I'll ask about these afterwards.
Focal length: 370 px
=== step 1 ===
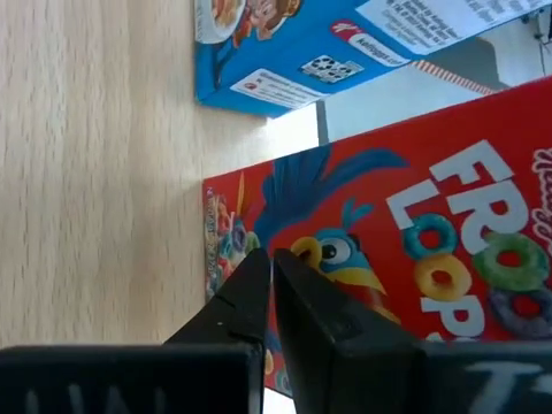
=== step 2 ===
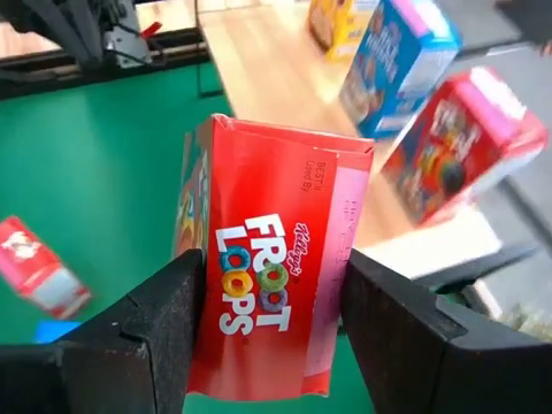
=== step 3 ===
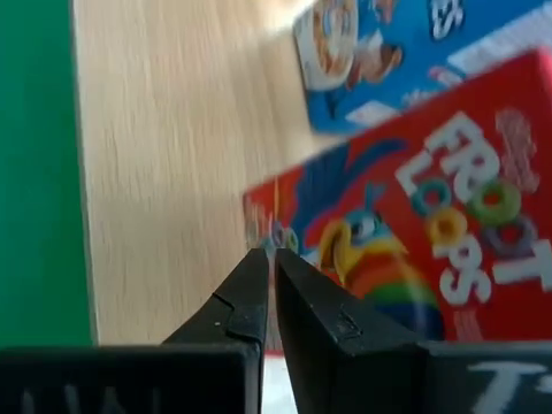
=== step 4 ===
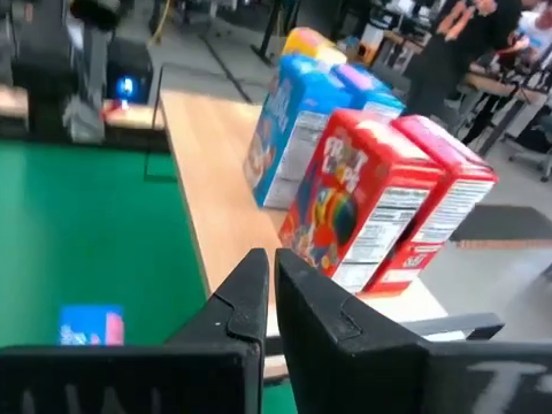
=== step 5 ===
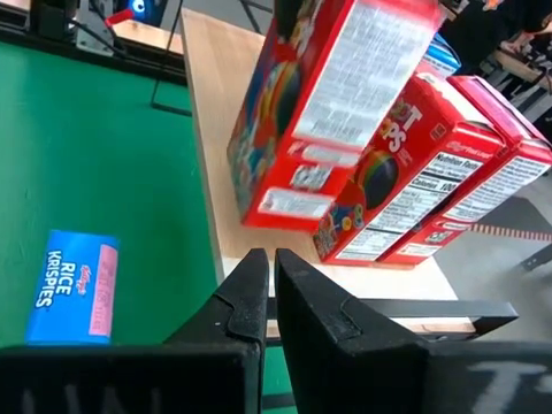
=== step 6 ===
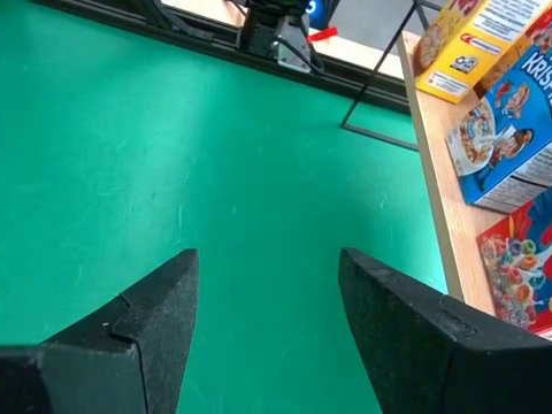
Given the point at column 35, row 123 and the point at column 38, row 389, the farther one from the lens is the point at column 35, row 123.
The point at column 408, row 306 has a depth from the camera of 7.4 cm.
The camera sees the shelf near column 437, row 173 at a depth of 29.3 cm.
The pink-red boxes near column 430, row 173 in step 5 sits 20.6 cm from the camera.
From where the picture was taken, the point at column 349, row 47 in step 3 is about 19.2 cm away.
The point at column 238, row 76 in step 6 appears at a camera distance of 53.4 cm.
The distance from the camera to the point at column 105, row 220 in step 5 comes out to 36.7 cm.
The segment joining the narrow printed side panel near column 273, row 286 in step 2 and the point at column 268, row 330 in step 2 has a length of 1.1 cm.
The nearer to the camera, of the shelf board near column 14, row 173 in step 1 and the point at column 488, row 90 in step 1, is the shelf board near column 14, row 173 in step 1.
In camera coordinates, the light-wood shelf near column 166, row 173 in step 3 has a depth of 15.3 cm.
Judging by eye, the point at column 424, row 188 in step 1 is 8.1 cm from the camera.
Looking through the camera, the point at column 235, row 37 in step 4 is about 466.9 cm away.
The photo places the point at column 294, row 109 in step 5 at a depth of 15.4 cm.
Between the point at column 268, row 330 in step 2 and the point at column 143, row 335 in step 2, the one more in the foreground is the point at column 143, row 335 in step 2.
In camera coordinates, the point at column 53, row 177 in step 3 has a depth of 25.4 cm.
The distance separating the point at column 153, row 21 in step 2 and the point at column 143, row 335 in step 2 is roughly 72.6 cm.
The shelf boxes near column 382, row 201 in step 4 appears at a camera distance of 22.9 cm.
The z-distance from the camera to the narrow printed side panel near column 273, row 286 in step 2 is 9.0 cm.
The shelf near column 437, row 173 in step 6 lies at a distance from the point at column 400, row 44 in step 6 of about 20.6 cm.
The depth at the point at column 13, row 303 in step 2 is 40.5 cm.
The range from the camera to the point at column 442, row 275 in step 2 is 30.9 cm.
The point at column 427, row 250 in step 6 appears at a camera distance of 44.9 cm.
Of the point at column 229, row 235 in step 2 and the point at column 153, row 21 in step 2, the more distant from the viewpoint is the point at column 153, row 21 in step 2.
